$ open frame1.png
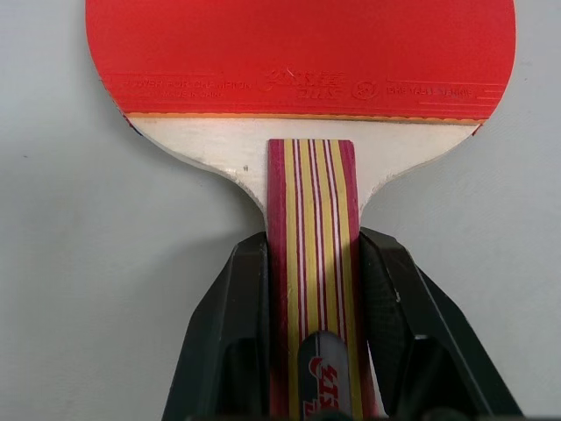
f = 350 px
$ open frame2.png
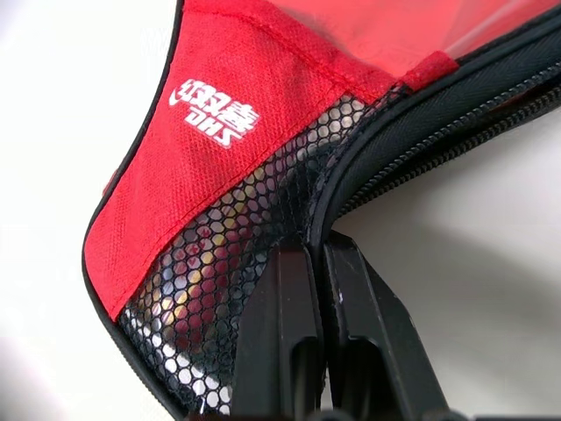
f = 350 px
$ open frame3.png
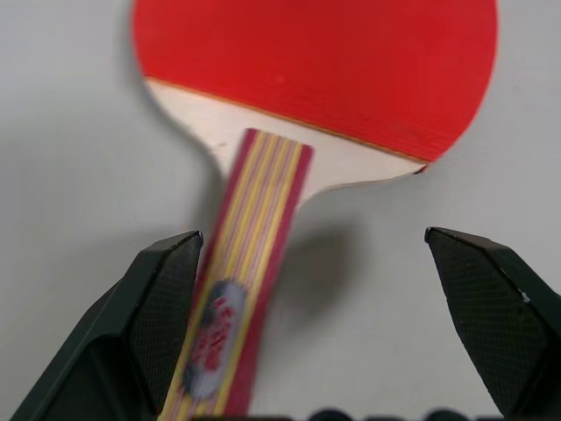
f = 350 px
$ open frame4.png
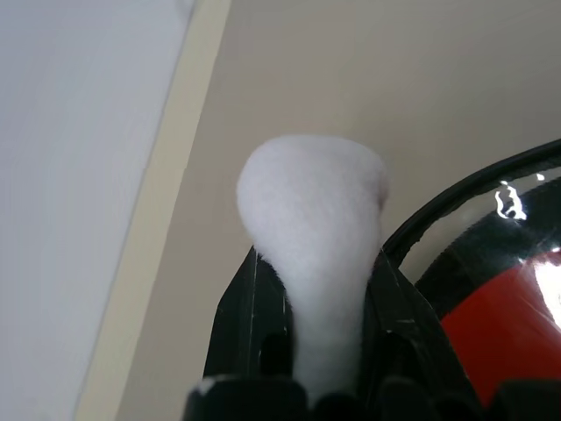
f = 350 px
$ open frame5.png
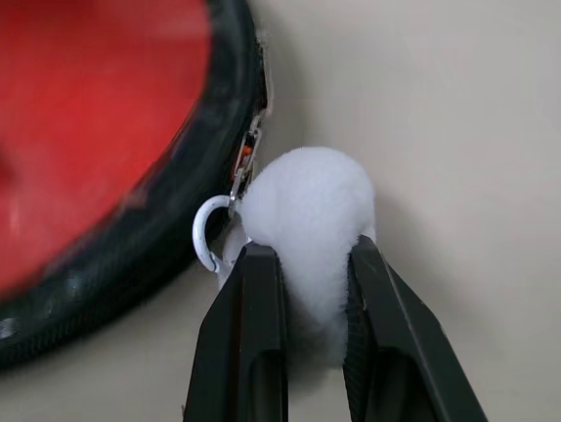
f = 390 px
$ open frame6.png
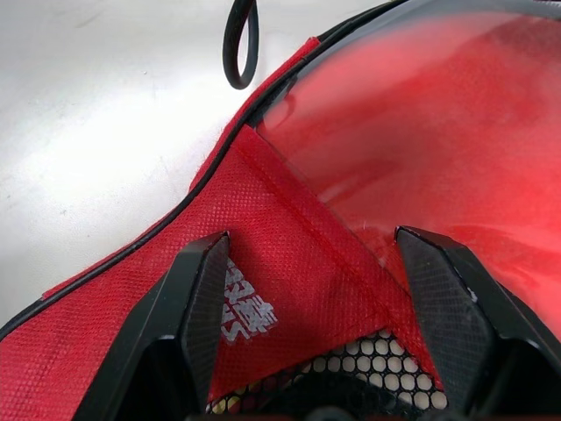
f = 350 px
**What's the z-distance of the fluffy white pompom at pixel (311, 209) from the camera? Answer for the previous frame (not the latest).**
0.077 metres

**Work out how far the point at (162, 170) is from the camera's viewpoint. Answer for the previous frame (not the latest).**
0.101 metres

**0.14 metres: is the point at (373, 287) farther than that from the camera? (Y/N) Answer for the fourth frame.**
N

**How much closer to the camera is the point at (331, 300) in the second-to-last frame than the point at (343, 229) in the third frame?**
0.056 metres

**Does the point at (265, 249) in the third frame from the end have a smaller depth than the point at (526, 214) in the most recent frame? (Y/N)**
Y

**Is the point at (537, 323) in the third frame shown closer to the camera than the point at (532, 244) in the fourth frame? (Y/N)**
Y

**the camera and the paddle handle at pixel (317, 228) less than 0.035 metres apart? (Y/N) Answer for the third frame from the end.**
N

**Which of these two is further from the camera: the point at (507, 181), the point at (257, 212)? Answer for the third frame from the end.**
The point at (507, 181)

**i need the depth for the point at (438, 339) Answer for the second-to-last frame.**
0.066 metres

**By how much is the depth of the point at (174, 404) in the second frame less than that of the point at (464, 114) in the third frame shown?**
0.036 metres

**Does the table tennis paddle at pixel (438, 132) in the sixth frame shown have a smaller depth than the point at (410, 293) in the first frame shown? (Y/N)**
N

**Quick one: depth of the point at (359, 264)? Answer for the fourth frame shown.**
0.062 metres

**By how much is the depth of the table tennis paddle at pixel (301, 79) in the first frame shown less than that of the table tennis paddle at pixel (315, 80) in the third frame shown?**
0.024 metres

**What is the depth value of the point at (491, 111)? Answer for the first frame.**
0.110 metres

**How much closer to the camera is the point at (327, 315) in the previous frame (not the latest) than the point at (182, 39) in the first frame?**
0.029 metres

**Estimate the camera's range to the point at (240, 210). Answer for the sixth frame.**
0.112 metres

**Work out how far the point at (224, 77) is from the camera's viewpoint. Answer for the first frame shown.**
0.105 metres

